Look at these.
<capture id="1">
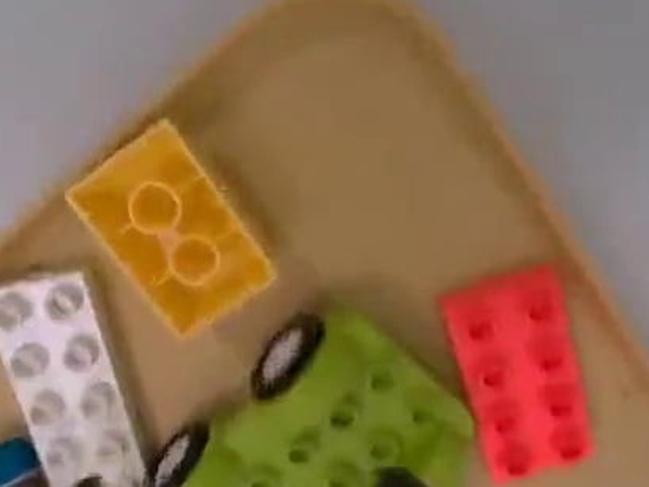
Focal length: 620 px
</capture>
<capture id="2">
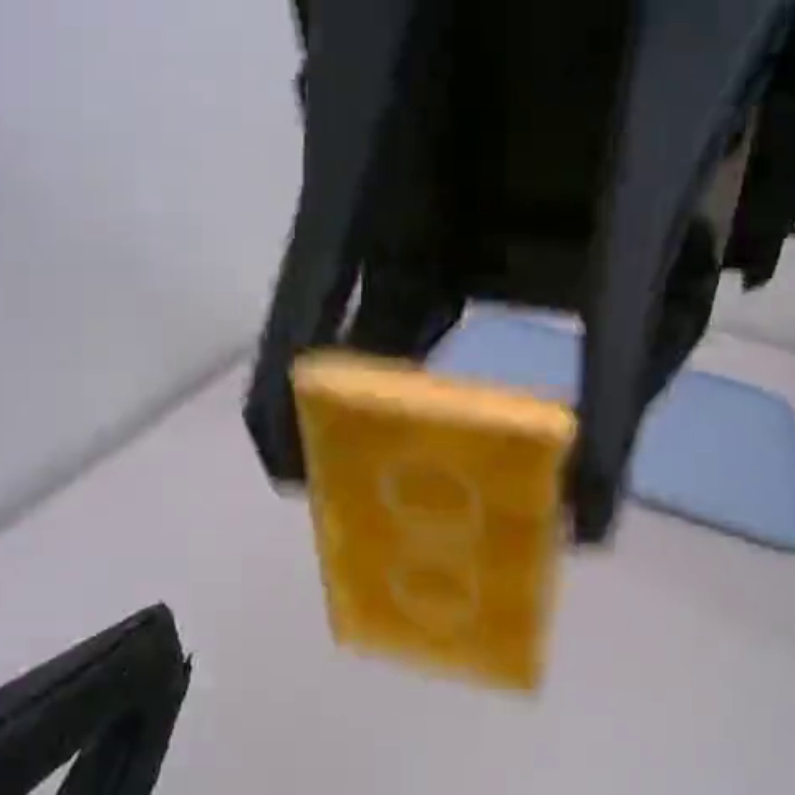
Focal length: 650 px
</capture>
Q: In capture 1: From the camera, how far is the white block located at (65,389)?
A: ~0.191m
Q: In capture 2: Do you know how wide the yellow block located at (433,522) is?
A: ~0.031m
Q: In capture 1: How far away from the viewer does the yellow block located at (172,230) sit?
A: ~0.161m
